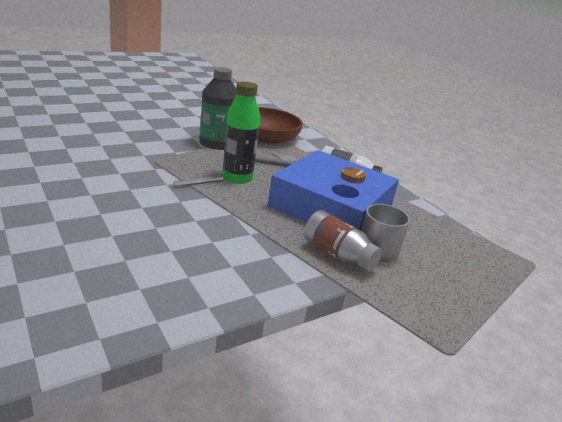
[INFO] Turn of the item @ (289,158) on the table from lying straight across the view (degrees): 36
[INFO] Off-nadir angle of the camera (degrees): 61
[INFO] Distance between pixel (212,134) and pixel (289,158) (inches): 5
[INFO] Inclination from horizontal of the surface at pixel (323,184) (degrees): 0
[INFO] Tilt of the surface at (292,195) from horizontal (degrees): 90
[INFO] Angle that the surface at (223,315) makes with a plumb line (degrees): 90
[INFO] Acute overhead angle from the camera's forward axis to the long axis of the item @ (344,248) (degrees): 51
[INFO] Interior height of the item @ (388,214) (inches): 2
